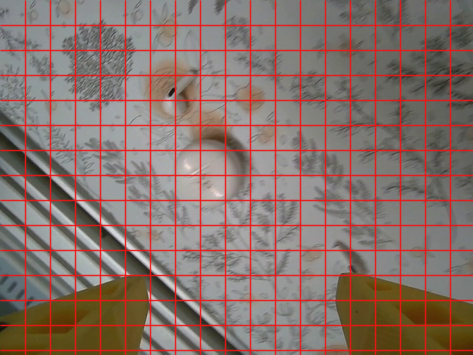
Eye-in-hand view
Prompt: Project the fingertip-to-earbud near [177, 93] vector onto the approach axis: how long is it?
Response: 5.2 inches

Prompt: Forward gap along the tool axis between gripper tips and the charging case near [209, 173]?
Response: 4.4 inches

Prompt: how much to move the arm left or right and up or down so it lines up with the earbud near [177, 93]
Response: 1.6 inches left, 1.6 inches up

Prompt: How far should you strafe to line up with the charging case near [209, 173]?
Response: 0.8 inches left

